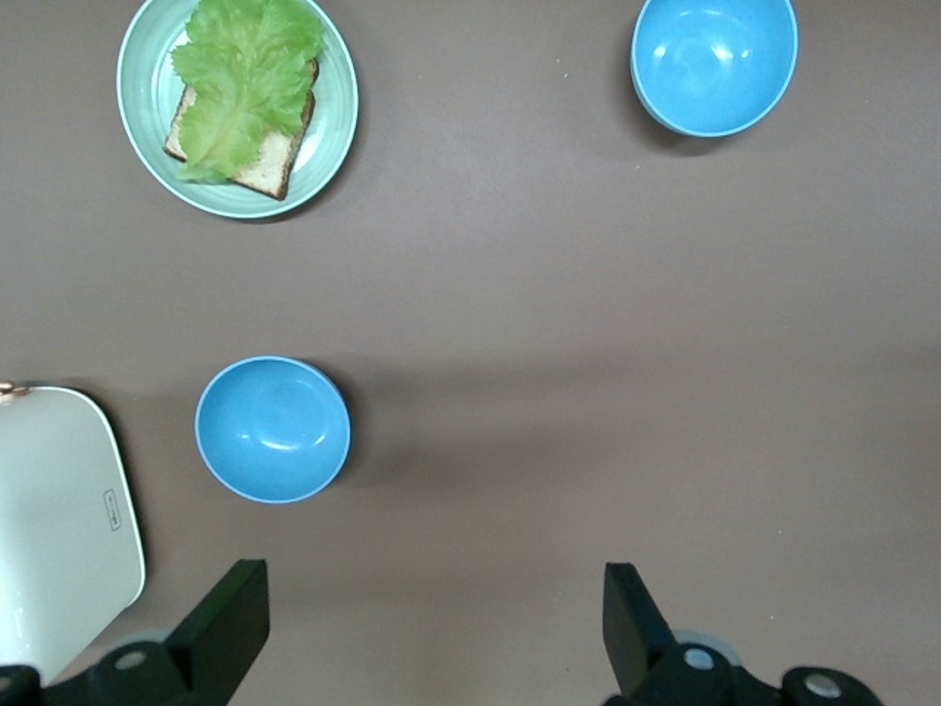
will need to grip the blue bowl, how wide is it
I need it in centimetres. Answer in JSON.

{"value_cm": 13.4}

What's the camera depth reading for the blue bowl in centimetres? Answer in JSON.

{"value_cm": 54.0}

